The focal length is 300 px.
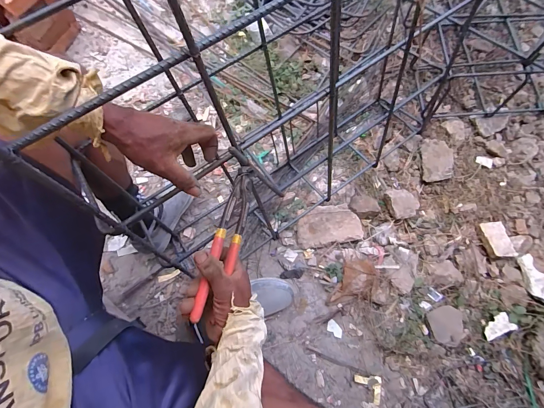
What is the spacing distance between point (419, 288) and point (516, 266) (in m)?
0.28

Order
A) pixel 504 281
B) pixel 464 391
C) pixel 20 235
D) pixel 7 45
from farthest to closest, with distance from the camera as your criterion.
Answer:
pixel 504 281 > pixel 464 391 > pixel 20 235 > pixel 7 45

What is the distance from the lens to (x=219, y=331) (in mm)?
392

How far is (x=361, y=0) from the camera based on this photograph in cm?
109.1

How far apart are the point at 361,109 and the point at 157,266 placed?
0.78m

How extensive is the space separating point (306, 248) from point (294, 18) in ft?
2.56

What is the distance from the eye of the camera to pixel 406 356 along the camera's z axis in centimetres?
75.2

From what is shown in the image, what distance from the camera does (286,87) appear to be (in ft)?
3.34

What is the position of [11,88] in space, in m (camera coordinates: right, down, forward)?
(-0.243, -0.108, 0.284)

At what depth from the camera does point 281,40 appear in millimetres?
1052

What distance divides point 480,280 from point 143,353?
84.7cm

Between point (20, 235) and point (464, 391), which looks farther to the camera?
point (464, 391)

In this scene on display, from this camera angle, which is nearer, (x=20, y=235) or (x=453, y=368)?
(x=20, y=235)

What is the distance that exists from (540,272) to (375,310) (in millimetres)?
454

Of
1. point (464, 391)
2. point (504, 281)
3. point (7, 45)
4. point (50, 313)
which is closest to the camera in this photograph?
point (7, 45)

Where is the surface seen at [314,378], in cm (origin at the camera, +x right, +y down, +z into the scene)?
(10.2, 41.9, 73.3)

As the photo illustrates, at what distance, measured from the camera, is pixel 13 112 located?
11.56 inches

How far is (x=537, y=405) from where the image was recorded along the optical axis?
730mm

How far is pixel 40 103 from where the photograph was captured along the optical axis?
297 millimetres

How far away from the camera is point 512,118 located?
0.97m

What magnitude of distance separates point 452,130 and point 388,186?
275 millimetres

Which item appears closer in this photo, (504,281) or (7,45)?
(7,45)

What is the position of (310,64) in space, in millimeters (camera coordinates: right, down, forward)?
(132, -476, 1037)
